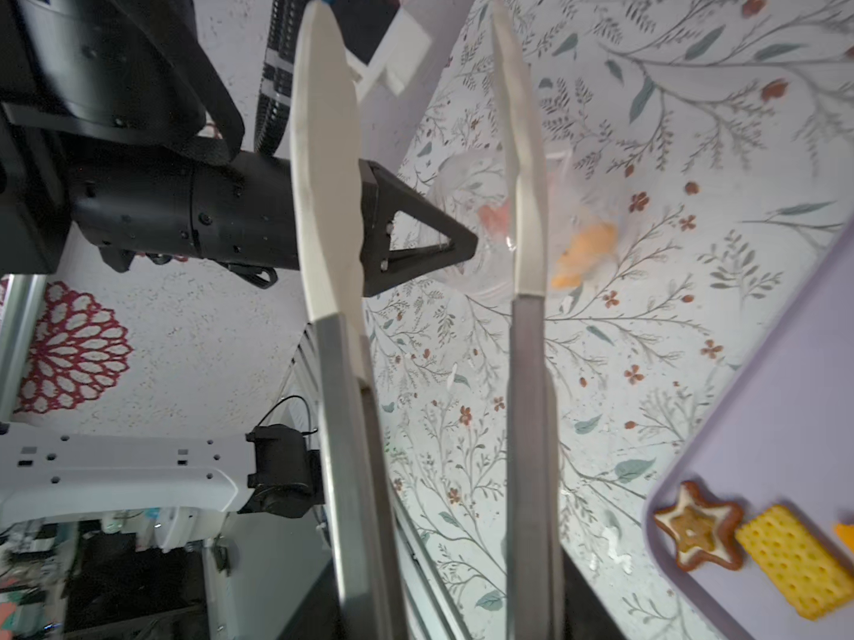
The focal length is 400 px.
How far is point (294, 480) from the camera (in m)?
0.43
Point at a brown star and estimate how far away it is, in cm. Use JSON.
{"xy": [699, 534], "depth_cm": 24.6}
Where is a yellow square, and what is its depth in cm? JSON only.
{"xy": [794, 561], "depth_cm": 22.0}
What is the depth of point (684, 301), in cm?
29.8
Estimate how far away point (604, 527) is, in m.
0.31
